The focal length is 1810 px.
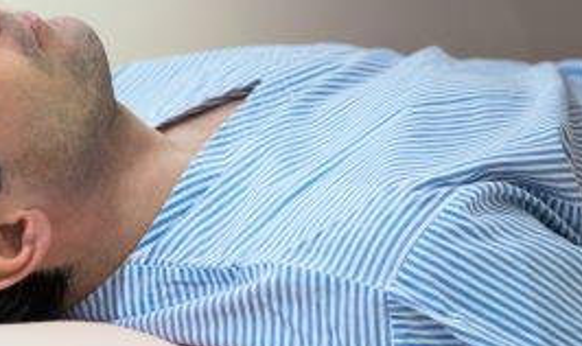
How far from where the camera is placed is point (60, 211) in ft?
4.28

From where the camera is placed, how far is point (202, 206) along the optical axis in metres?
1.32

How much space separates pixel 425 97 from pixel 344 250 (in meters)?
0.23

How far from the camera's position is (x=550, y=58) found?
2.05 meters

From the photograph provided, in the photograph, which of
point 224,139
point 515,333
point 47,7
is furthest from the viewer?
point 47,7

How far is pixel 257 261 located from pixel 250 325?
43 mm

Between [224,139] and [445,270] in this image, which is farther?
[224,139]

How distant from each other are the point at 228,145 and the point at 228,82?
155mm

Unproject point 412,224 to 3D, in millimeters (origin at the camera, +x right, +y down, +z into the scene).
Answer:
(78, 33, 1166)

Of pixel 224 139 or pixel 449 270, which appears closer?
pixel 449 270

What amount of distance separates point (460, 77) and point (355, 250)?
0.99ft

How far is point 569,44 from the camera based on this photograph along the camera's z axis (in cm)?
206

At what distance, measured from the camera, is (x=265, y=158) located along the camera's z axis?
1360mm

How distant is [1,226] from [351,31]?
0.69m

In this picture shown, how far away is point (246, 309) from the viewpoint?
121cm

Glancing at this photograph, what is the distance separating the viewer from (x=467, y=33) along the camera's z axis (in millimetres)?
1973

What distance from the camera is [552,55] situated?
2.05m

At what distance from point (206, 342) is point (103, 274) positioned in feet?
0.47

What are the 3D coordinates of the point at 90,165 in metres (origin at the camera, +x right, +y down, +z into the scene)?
(-0.15, -0.01, 1.32)

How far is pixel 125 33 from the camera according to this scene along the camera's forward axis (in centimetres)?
179

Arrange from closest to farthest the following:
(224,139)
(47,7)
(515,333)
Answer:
(515,333) < (224,139) < (47,7)

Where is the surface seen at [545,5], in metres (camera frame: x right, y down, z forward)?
(0.28, -0.19, 2.02)
